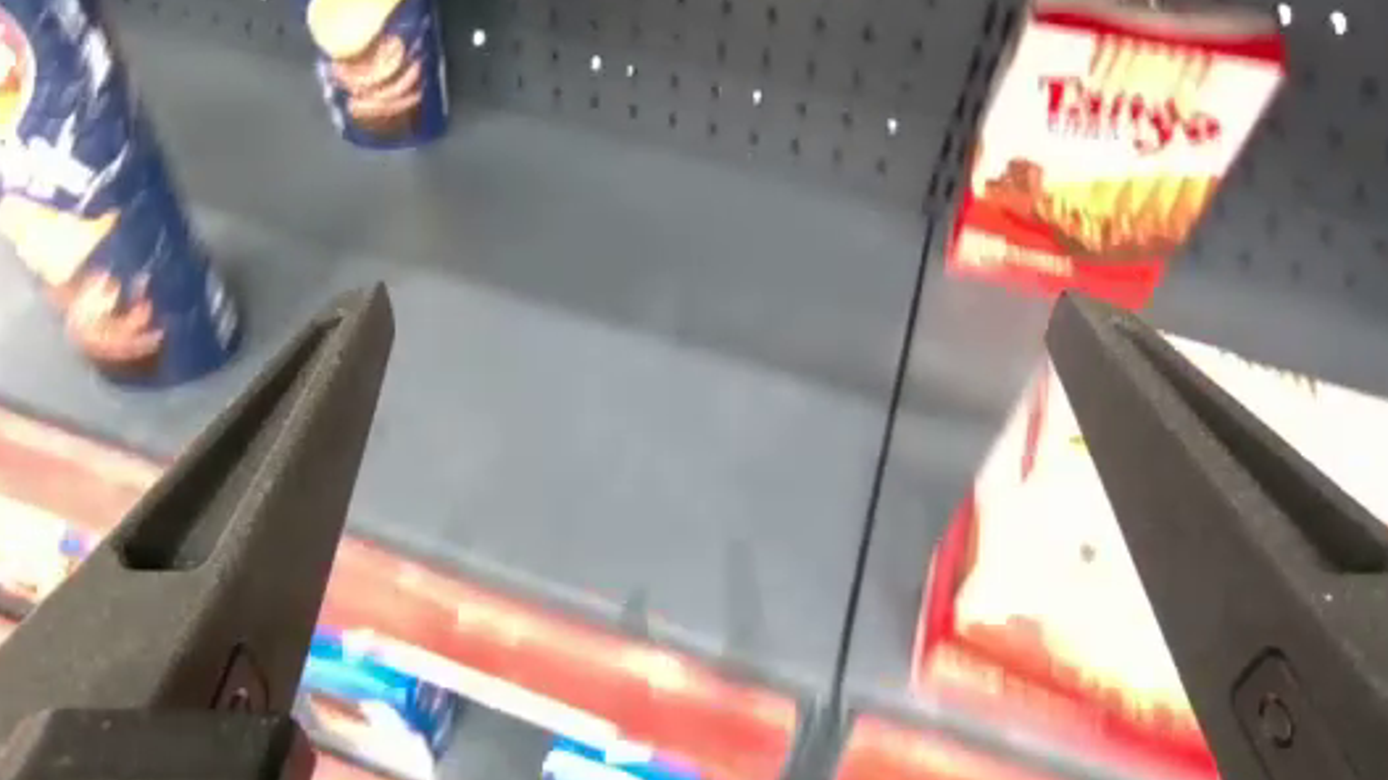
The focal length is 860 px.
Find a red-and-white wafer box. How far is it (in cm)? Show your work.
Location: (1115, 133)
Edges: (985, 109), (1225, 171)
Size in pixels = √((1225 - 985)² + (171 - 109)²) = 248 px
True size ≈ 11.7 cm
Distance = focal length · true size / size in pixels = 860 · 11.7 / 248 = 40.6 cm
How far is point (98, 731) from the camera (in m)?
0.060
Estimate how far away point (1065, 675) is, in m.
0.271
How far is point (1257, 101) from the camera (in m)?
0.380
